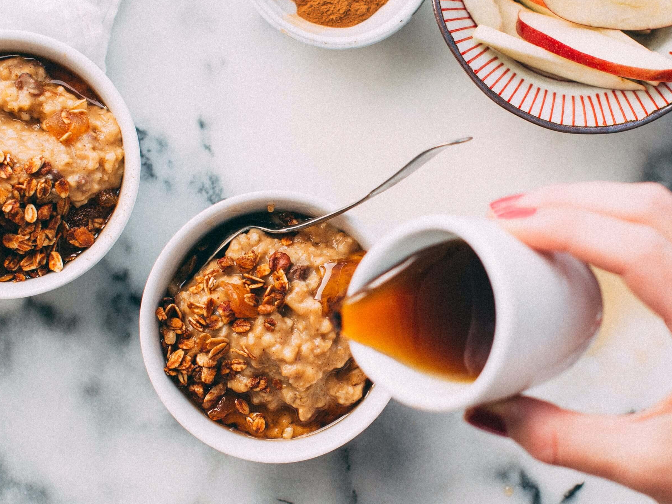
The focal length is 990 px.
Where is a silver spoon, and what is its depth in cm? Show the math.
Location: (299, 227)
Edges: (172, 283), (472, 138)
Size in pixels = sqrt((472 - 172)^2 + (283 - 138)^2) = 333 px
Actual size ≈ 13.3 cm
Distance = focal length * actual size / size in pixels = 990 * 13.3 / 333 = 39.5 cm
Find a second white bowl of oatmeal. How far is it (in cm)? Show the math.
Location: (176, 395)
Edges: (214, 205), (274, 462)
Size in pixels = sqrt((274 - 214)^2 + (462 - 205)^2) = 264 px
Actual size ≈ 10.1 cm
Distance = focal length * actual size / size in pixels = 990 * 10.1 / 264 = 37.9 cm
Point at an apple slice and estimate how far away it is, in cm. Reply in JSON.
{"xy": [596, 49], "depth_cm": 40.1}
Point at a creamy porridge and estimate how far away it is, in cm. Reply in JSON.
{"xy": [11, 170], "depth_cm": 37.1}
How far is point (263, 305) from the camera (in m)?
0.37
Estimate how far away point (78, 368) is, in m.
0.44
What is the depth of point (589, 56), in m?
0.40
